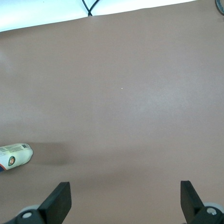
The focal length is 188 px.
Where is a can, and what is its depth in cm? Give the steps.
Location: (6, 158)
Endpoints: (4, 146), (8, 169)
Apparent span = √((8 − 4)² + (169 − 146)²) = 23 px
Actual span ≈ 6.8 cm
Depth = focal length × actual span ÷ apparent span = 188 × 6.8 ÷ 23 = 55.6 cm
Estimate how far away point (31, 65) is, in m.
0.662
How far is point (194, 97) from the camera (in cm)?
65.7
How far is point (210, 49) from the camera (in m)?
0.660
